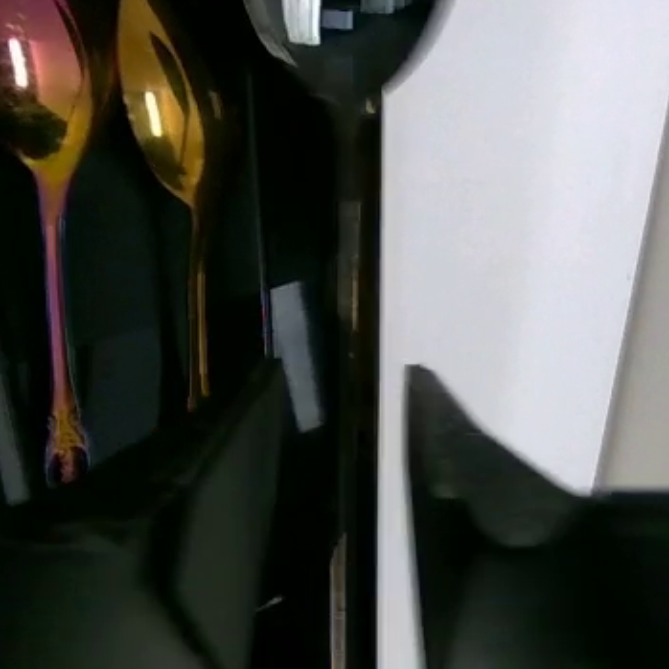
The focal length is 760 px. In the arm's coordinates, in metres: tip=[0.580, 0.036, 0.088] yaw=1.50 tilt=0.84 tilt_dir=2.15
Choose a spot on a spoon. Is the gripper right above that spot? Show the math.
Spoon: at (23, 6)
Where the gripper would land: (180, 287)
Offset right in the picture ~ -0.029 m
Offset up in the picture ~ 0.067 m
Picture right, in the arm's axes = (cos(yaw), sin(yaw)) = (cos(1.50), sin(1.50)) = (0.071, 0.997)
Picture up, in the arm's axes = (-sin(yaw), cos(yaw)) = (-0.997, 0.071)
Move = offset right * picture right + offset up * picture up = -0.029 * (0.071, 0.997) + 0.067 * (-0.997, 0.071) = (-0.069, -0.024) m
Goal = tip + move = (0.580, 0.036) + (-0.069, -0.024) = (0.511, 0.012) m
Distance to move = sqrt((-0.069)**2 + (-0.024)**2) = 0.073 m
Lined up (within 0.02 m)? 0.073 >= 0.02, so no
